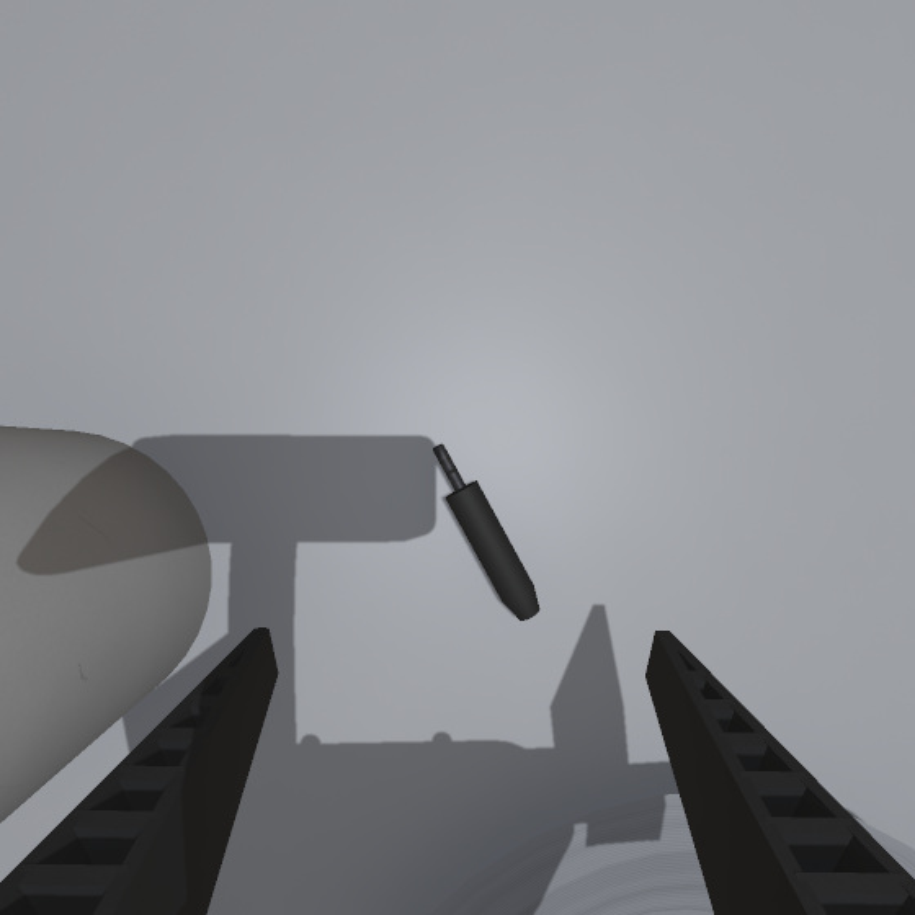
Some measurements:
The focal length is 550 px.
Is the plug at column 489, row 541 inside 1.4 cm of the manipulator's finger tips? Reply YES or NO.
NO

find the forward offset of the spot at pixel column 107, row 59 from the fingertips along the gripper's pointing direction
about 0.090 m

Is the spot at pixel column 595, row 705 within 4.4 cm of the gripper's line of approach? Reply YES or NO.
NO

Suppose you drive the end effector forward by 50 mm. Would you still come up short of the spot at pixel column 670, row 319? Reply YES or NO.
YES

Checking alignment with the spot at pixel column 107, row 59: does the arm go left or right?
left

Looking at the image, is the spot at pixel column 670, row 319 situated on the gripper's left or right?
right

